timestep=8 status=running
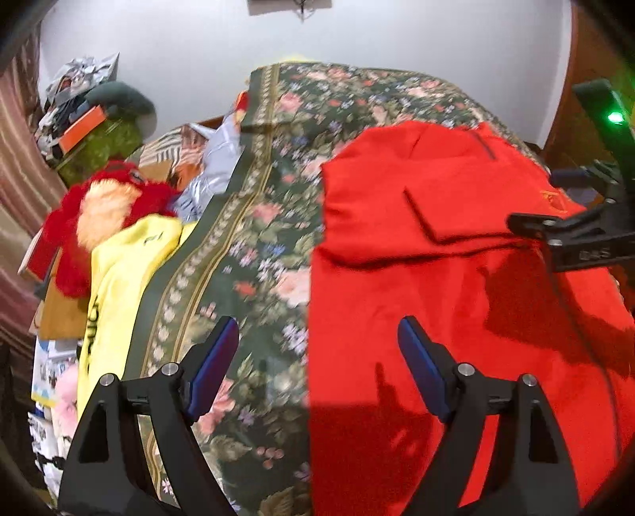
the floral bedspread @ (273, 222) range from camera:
33 cm
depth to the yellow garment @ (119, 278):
21 cm
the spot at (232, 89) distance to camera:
103 cm
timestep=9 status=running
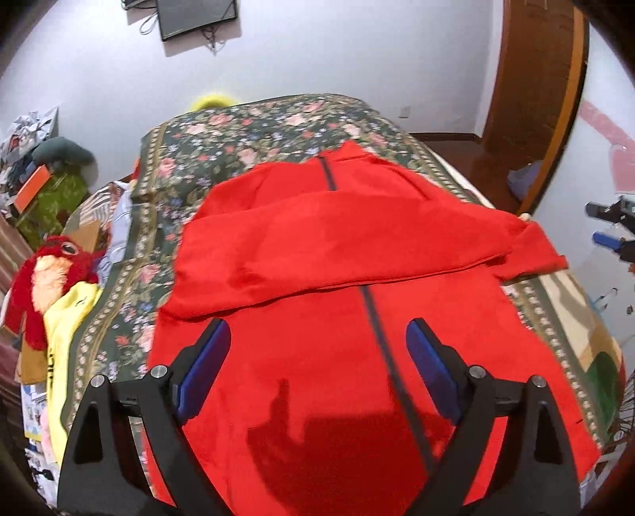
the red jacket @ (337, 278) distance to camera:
27 cm
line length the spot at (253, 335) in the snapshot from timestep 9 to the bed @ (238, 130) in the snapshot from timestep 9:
50 cm
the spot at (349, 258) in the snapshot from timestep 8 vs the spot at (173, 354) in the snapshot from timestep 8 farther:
The spot at (349, 258) in the snapshot from timestep 8
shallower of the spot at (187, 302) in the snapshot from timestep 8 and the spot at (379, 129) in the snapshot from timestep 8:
The spot at (187, 302) in the snapshot from timestep 8
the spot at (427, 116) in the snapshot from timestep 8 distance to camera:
41 cm
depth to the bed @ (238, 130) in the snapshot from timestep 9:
52 cm
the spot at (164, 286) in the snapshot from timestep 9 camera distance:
35 cm
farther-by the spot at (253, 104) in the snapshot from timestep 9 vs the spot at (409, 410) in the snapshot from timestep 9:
43 cm
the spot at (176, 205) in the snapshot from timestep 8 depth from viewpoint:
40 cm
